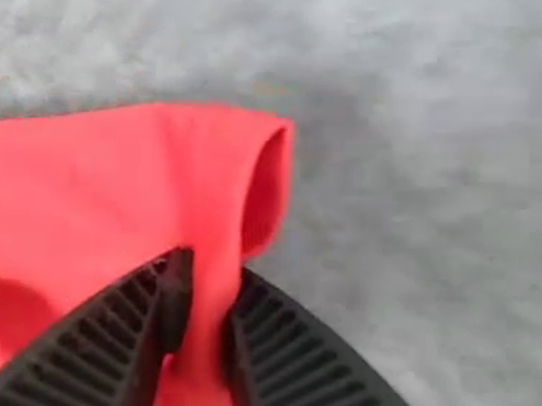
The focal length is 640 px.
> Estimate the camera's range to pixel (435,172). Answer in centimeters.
Around 17.1 cm.
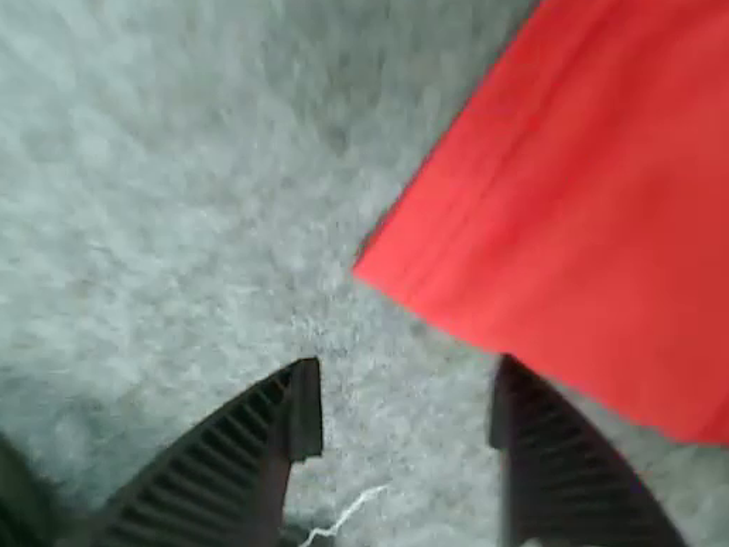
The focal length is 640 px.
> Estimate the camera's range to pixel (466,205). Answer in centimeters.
Around 17.3 cm.
